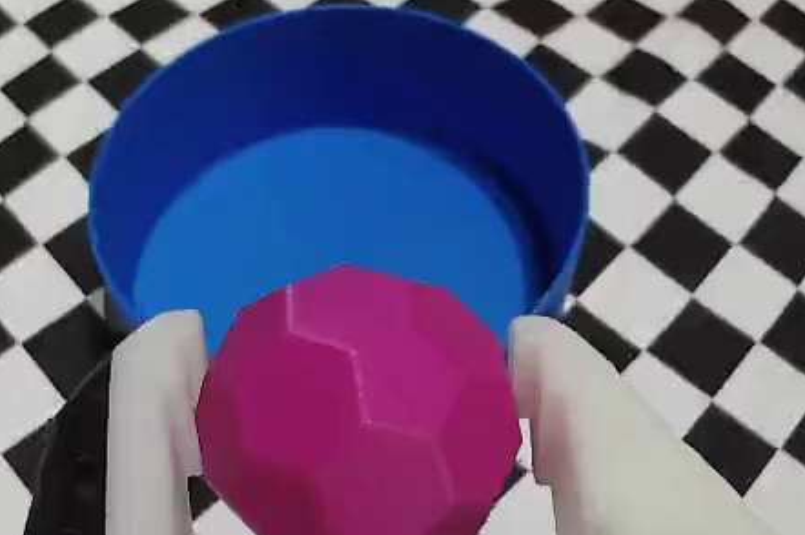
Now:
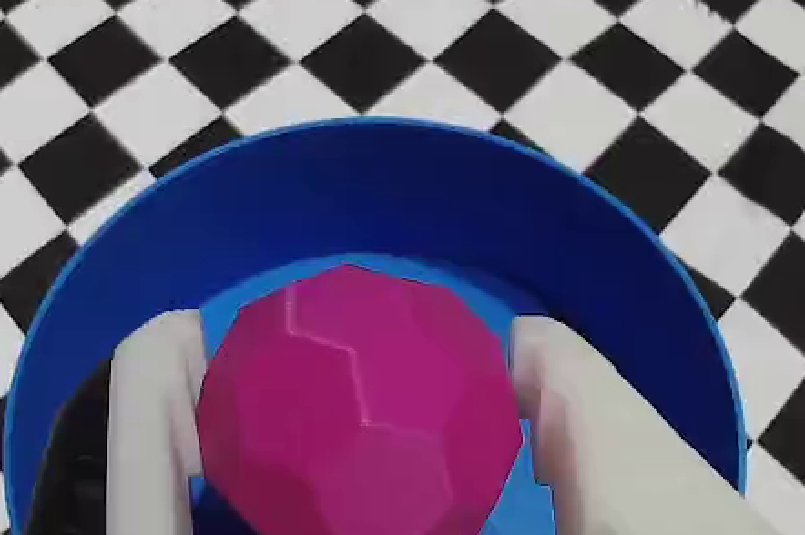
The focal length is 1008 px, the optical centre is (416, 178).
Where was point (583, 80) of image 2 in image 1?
[500, 21]
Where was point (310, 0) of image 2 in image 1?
out of view
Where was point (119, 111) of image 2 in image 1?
[162, 47]
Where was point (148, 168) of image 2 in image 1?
hidden
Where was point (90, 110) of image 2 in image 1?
[140, 47]
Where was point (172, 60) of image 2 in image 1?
[201, 15]
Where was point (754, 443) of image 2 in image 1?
[630, 247]
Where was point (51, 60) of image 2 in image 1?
[111, 18]
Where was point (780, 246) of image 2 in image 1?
[646, 121]
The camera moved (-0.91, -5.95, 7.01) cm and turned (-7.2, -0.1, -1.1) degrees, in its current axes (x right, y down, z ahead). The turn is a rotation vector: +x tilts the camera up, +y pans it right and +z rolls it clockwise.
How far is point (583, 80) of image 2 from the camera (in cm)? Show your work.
Match in image 1: (500, 21)
Lens distortion: small
Without the rotation = (500, 21) rotated by (7.2, 0.1, 1.1) degrees = (508, -110)
Parallax in y = -110 - 80 = -190 px
Pixels from centre = -110 - 178 = -288 px
Depth = (focal length * move down - pixels from centre * move ahead) / parallax = (1008 * (-5.95) - (-288) * 7.01) / (-190) = (-5997.6 - (-2018.88)) / (-190) = -3978.72 / (-190) = 20.9 cm
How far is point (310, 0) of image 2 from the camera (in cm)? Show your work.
Match in image 1: out of view, so can't triangulate
Depth ~ 21.8 cm
